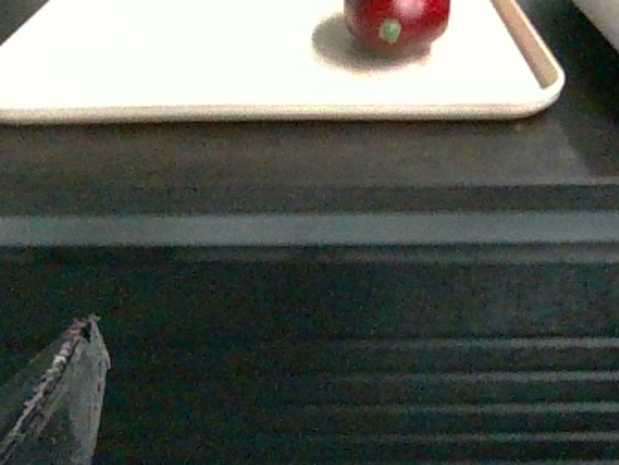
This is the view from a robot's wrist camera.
Question: Any idea how far the beige tray near (261, 48) is from the surface at (87, 274)?
(a) 37.3 cm
(b) 17.7 cm
Answer: b

Question: Distance from camera: which is greater, the beige tray near (261, 48) or the surface at (147, 234)?
(a) the surface at (147, 234)
(b) the beige tray near (261, 48)
Answer: b

Question: The surface at (87, 274) is how far from the camera?
(a) 104.6 cm
(b) 59.9 cm
(c) 182.7 cm
(d) 34.3 cm
Answer: d

Question: Can you see whether the surface at (612, 131) or the surface at (10, 394) is farther from the camera?
(a) the surface at (612, 131)
(b) the surface at (10, 394)
Answer: a

